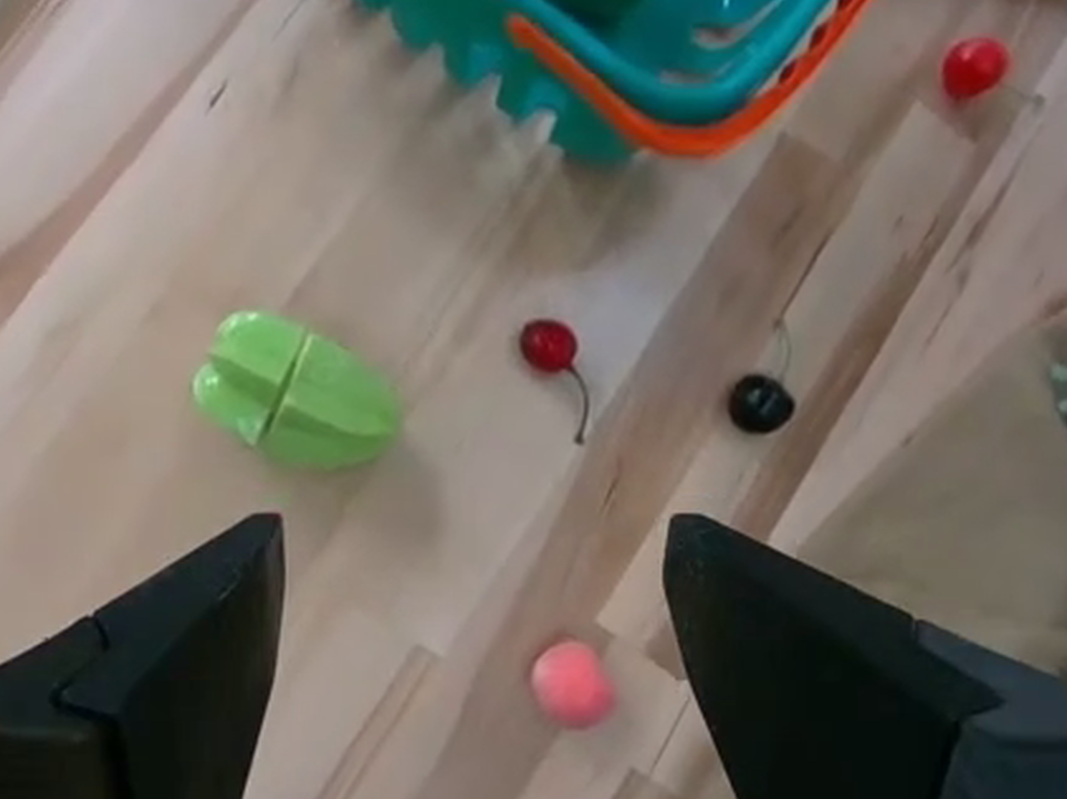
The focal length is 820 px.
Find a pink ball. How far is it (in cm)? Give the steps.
Pixel: (572, 686)
Endpoints: (552, 647), (590, 724)
Span in the image = √((590 − 552)² + (724 − 647)²) = 86 px
Real span ≈ 3.2 cm
Distance from the camera = focal length × real span ÷ span in the image = 820 × 3.2 ÷ 86 = 30.5 cm
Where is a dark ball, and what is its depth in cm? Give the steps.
Pixel: (757, 398)
Endpoints: (737, 383), (779, 425)
Span in the image = √((779 − 737)² + (425 − 383)²) = 59 px
Real span ≈ 2.5 cm
Distance from the camera = focal length × real span ÷ span in the image = 820 × 2.5 ÷ 59 = 34.7 cm
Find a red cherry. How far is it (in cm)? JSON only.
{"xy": [977, 56], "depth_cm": 36.3}
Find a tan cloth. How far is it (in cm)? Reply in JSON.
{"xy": [987, 534], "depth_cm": 35.0}
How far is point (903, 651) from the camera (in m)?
0.07
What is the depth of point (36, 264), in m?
0.34
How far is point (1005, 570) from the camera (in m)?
0.35
